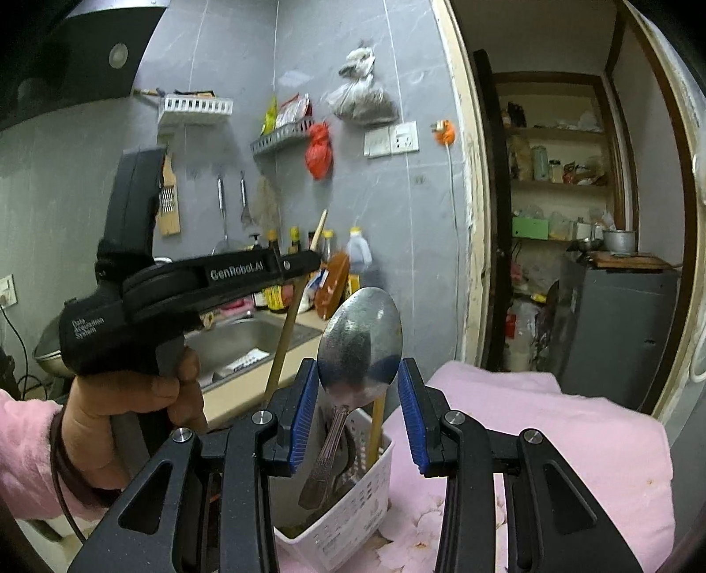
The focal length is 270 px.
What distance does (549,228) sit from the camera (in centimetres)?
143.5

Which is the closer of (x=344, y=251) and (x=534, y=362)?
(x=344, y=251)

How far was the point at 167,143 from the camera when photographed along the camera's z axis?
24.53 inches

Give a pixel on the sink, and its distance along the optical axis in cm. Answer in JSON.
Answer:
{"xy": [247, 335], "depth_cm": 84.0}

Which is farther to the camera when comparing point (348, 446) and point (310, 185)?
point (310, 185)

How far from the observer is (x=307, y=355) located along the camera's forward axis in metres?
0.579

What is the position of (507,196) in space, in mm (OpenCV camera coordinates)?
(845, -558, 1253)

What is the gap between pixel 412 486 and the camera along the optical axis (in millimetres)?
256

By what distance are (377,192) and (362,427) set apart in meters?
0.686

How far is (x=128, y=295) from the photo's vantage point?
3.09 inches

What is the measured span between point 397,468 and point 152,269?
1.067 ft

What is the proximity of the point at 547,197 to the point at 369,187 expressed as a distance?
4.896 feet

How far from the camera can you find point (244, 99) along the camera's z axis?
0.797 meters

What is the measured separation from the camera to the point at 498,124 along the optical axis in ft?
3.674

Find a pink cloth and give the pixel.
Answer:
(599,444)

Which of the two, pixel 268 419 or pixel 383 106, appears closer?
pixel 268 419

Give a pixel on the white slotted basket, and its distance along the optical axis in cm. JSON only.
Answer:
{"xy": [353, 516], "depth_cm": 15.4}

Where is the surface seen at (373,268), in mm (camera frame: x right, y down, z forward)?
(52, -82, 760)

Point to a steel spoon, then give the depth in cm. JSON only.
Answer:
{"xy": [360, 344], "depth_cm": 11.9}

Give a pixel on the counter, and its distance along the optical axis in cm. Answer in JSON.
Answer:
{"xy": [238, 392], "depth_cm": 45.2}

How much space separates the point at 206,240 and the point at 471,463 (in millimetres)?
965

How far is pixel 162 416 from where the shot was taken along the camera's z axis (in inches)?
4.19
